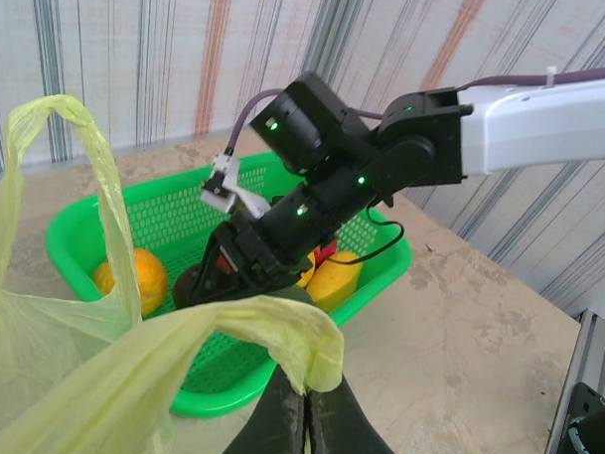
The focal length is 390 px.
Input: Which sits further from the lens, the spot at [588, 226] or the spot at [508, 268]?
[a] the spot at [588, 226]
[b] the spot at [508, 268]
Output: b
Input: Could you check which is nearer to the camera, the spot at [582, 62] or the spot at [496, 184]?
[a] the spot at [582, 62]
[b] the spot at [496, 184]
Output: a
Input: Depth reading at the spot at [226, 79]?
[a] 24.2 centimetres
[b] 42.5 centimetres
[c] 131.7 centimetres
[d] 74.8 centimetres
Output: d
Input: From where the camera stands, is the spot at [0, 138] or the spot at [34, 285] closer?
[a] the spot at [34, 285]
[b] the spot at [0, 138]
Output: a
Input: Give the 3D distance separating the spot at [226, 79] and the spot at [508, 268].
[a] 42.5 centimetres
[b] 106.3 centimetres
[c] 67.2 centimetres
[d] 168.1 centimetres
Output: c
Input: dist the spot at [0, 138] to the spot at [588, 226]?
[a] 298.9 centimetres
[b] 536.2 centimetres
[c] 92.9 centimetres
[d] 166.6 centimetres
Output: c
